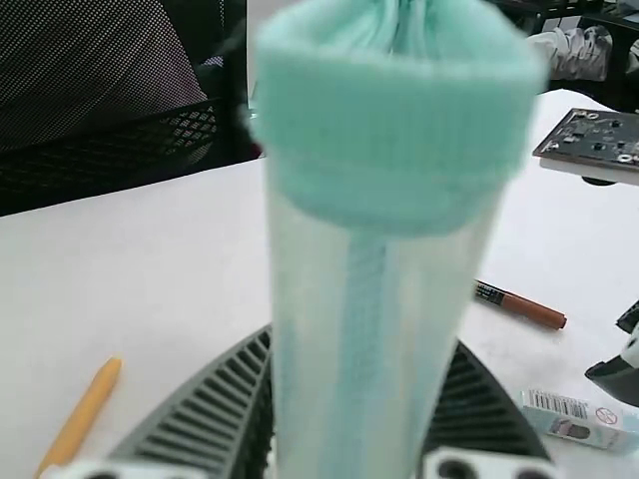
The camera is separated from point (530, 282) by 14 inches.
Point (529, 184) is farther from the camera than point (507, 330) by 6 inches.
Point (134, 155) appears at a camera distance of 28 inches.
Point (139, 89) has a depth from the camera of 26 inches.
